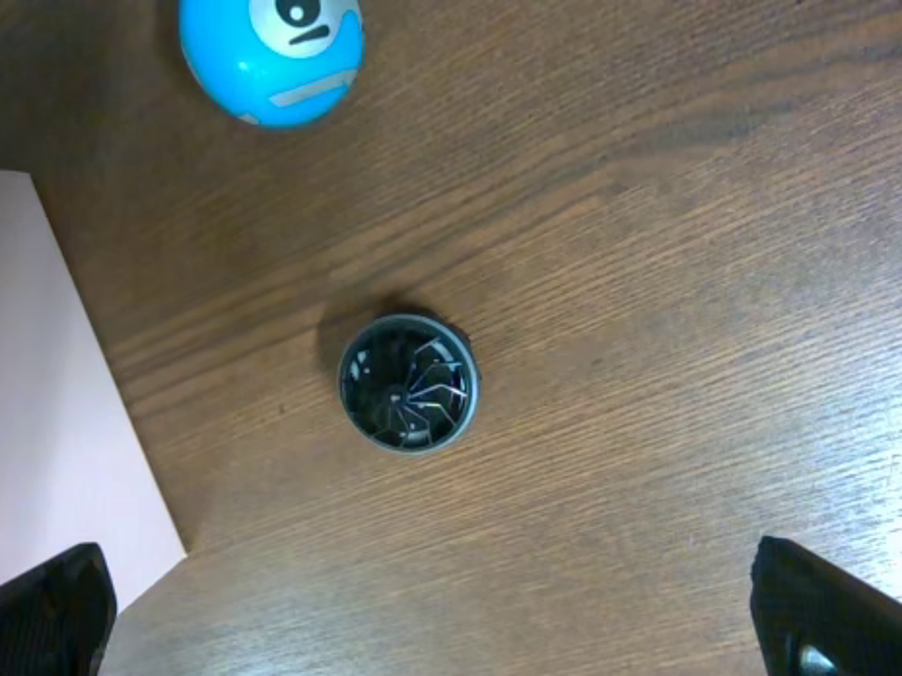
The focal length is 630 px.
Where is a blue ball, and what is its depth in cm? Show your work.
Position in the image: (275, 49)
Edge pixels: (189, 64), (360, 64)
Size in pixels = 360 - 189 = 171 px
Real size ≈ 5.5 cm
Distance = focal length × real size / size in pixels = 630 × 5.5 / 171 = 20.3 cm
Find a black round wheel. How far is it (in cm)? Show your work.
Position in the image: (409, 377)
Edge pixels: (341, 383), (479, 383)
Size in pixels = 479 - 341 = 138 px
Real size ≈ 5.1 cm
Distance = focal length × real size / size in pixels = 630 × 5.1 / 138 = 23.3 cm
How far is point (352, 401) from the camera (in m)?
0.237
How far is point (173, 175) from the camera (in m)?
0.262
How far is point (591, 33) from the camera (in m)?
0.217
